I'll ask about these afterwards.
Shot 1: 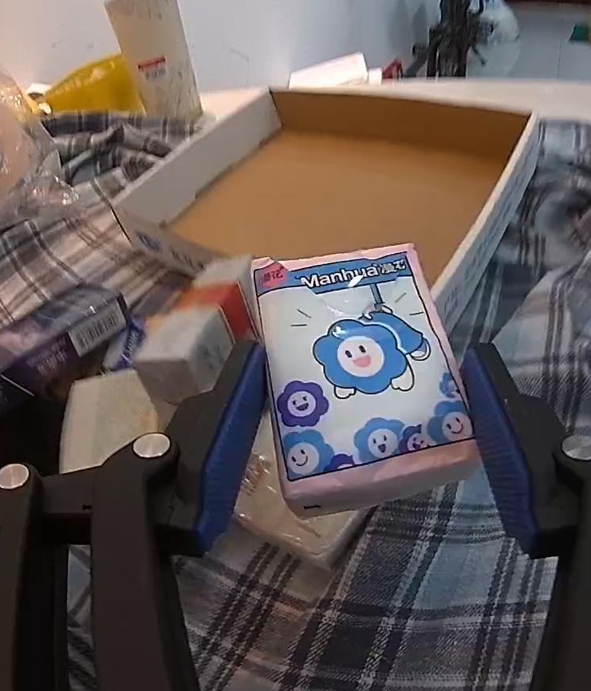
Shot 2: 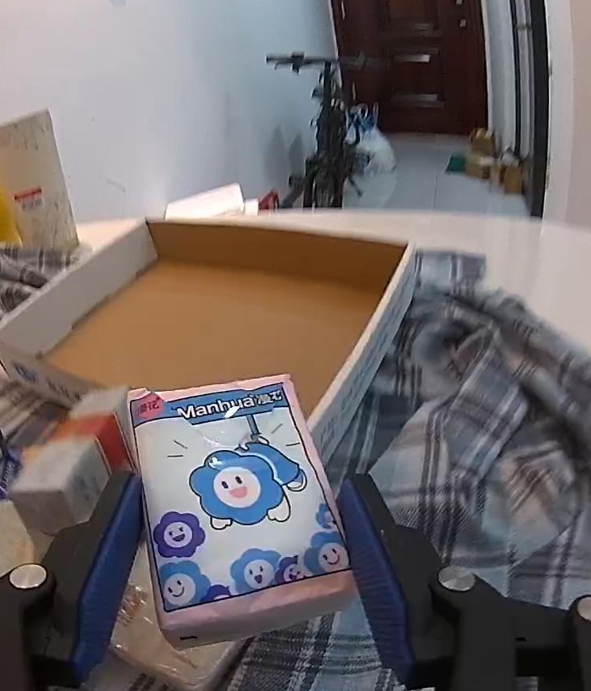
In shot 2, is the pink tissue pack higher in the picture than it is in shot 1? no
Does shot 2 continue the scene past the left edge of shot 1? no
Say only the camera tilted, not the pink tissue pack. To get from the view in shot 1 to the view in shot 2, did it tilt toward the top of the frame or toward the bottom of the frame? toward the top of the frame
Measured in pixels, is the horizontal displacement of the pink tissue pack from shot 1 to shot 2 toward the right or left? left
